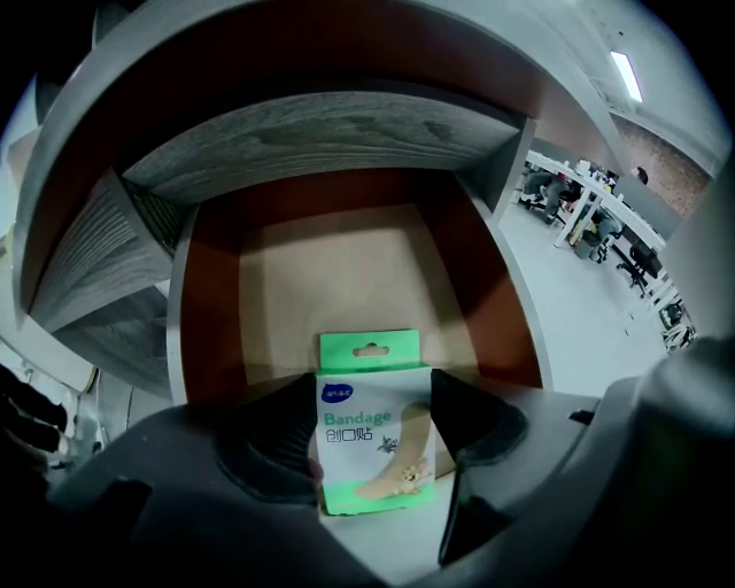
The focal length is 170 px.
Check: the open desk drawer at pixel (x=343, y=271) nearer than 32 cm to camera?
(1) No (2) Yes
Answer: (2) Yes
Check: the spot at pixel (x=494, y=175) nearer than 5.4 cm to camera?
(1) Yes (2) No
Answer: (2) No
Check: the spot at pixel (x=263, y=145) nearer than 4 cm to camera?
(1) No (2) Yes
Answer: (1) No
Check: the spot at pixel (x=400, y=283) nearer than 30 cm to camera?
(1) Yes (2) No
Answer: (1) Yes
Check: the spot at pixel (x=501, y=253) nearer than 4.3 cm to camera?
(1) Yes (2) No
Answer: (2) No
